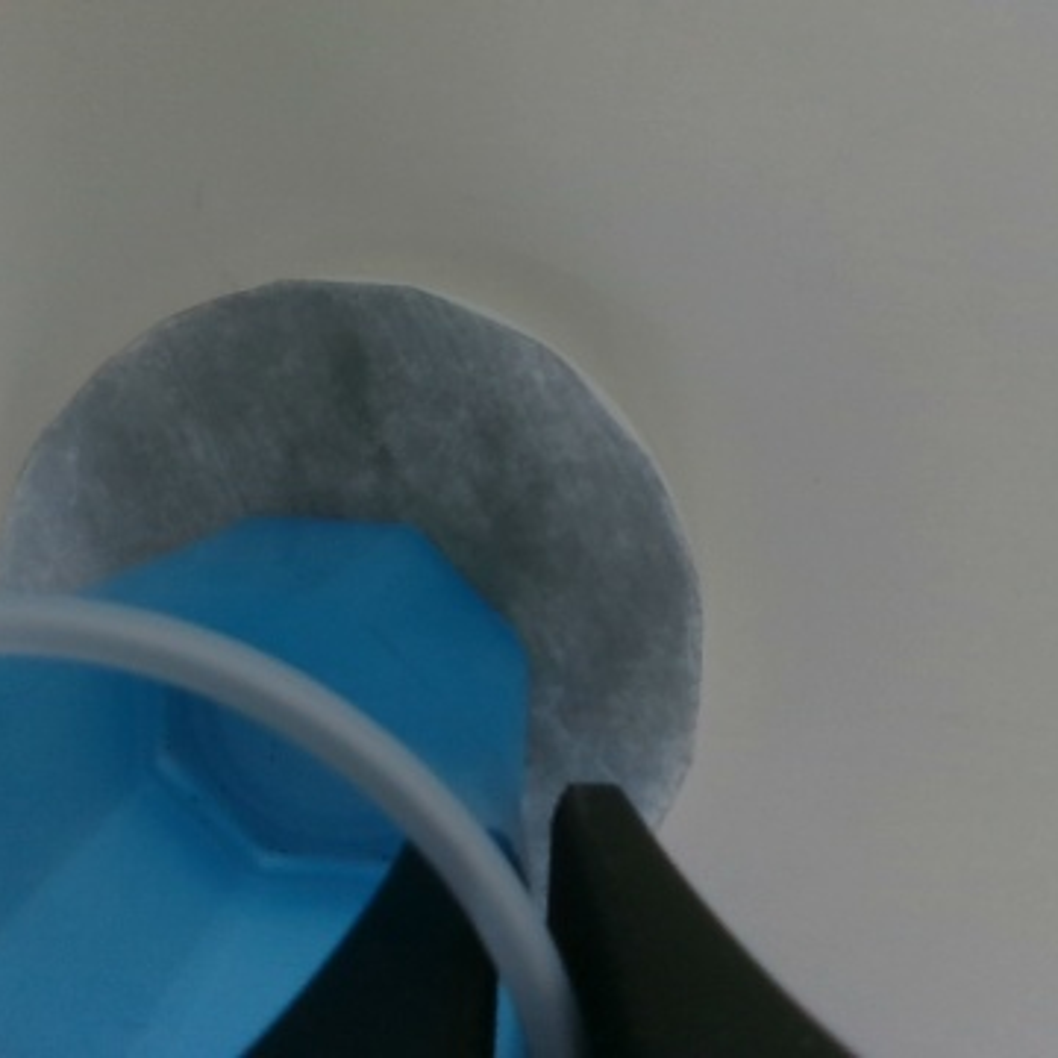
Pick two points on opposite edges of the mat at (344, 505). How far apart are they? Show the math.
Real size ≈ 8.1 cm
Edges: (88, 380), (700, 679)
Size in the image = sqrt((700 - 88)^2 + (679 - 380)^2) = 681 px
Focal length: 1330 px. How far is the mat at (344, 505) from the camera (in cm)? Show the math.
Depth = focal length * real size / size in the image = 1330 * 8.1 / 681 = 15.8 cm
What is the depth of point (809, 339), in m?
0.145
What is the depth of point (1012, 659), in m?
0.150
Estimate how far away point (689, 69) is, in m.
0.142
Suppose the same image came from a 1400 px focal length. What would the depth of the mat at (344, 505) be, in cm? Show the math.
Depth = focal length * real size / size in the image = 1400 * 8.1 / 681 = 16.7 cm
